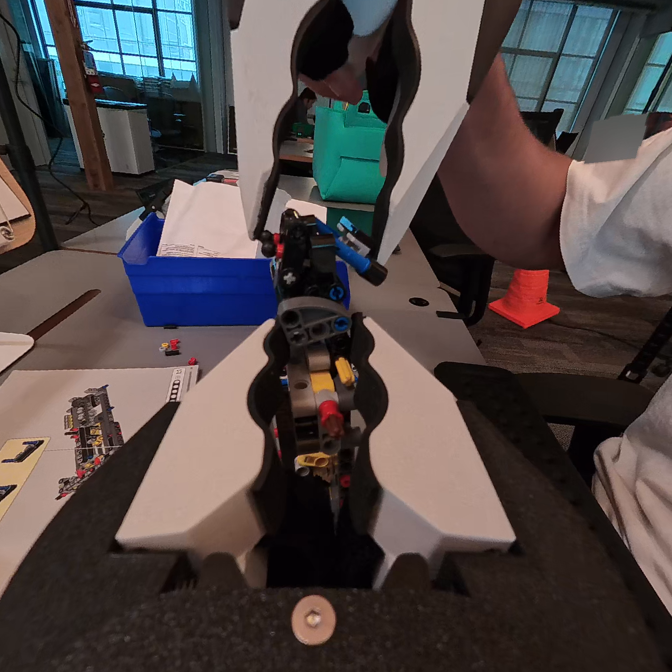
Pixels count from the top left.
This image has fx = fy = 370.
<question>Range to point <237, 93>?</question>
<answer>Around 0.129 metres</answer>
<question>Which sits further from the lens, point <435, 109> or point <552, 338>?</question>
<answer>Point <552, 338></answer>
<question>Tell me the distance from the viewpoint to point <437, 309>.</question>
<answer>Around 0.639 metres</answer>
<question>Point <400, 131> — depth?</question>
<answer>Around 0.137 metres</answer>
